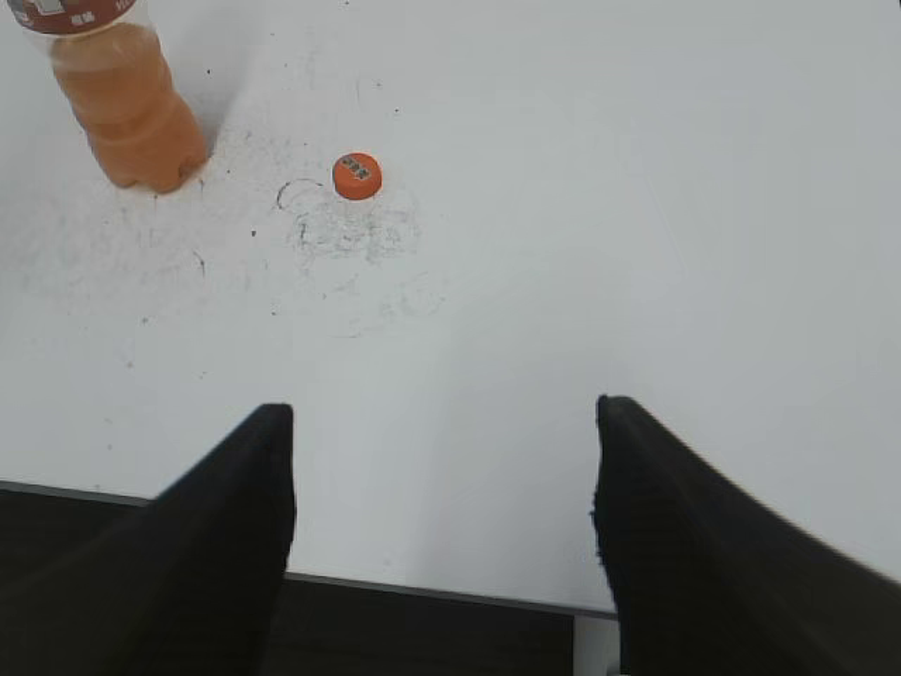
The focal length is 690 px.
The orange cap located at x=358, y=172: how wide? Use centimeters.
2.9 cm.
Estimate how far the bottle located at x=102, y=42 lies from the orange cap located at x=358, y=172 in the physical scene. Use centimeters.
14.6 cm.
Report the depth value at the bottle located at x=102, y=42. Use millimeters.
352 mm.
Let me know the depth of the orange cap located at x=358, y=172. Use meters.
0.417 m.
